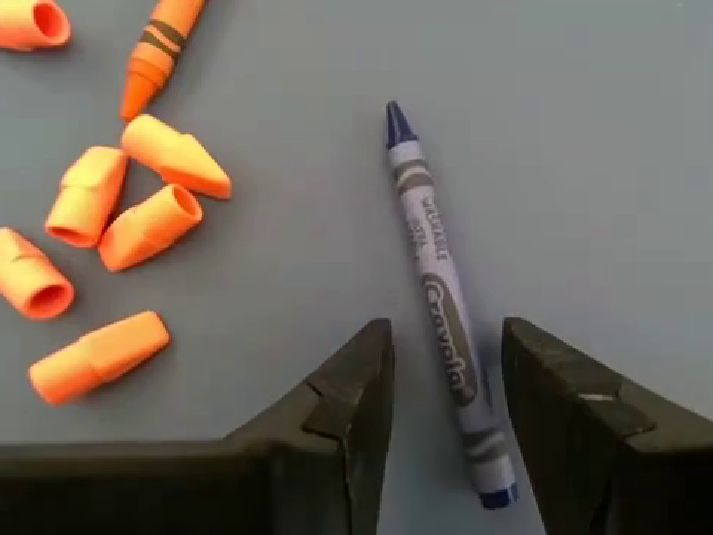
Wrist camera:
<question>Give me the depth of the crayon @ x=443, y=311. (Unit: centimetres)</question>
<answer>10.5 centimetres</answer>
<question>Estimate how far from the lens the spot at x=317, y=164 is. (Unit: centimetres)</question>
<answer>11.8 centimetres</answer>
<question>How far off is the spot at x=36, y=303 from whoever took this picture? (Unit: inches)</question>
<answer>4.2 inches</answer>
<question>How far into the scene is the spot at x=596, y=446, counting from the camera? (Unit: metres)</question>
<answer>0.061 metres</answer>
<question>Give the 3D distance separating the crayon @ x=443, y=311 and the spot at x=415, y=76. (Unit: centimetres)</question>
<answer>6.1 centimetres</answer>
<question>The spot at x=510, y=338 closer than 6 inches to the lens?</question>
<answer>yes</answer>
